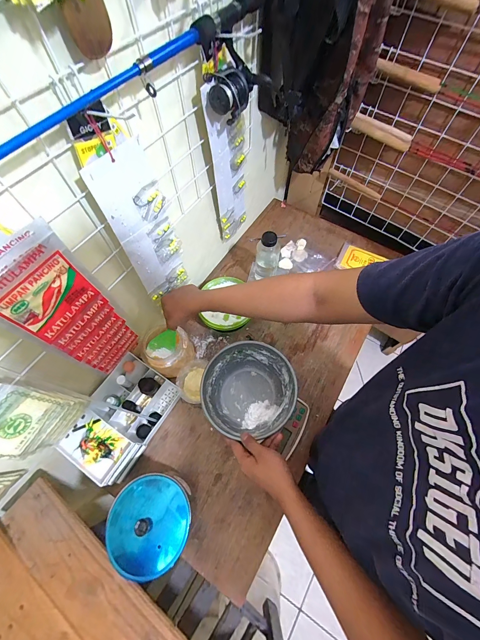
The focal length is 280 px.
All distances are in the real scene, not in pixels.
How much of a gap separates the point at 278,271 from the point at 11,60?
0.696 meters

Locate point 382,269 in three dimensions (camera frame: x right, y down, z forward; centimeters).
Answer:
(17.6, -6.3, 33.0)

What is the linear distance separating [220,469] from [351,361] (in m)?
0.422

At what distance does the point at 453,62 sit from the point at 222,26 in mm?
477

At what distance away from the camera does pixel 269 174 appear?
0.851 meters

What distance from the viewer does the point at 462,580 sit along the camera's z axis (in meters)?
0.201

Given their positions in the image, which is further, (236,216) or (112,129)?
(236,216)

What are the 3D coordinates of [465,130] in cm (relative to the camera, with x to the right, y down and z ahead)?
(50.8, -42.7, 58.0)

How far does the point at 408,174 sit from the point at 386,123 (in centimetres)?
15.1

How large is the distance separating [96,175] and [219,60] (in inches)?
11.19

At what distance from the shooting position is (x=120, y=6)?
0.988ft

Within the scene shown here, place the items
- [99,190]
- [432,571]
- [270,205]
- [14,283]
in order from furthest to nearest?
[270,205] > [99,190] > [14,283] > [432,571]

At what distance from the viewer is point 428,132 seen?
0.625m

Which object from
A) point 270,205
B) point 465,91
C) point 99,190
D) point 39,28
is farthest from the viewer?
point 270,205

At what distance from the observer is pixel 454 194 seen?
0.695 m

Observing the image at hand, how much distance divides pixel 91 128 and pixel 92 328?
11.53 inches

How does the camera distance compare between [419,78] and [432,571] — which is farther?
[419,78]

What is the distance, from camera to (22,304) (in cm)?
34.7

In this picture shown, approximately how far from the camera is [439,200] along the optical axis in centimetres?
73.1

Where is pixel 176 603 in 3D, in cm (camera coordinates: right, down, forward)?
(-17.0, 76.9, 80.1)

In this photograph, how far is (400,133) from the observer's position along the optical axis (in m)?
0.650

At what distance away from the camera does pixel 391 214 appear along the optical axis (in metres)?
0.843
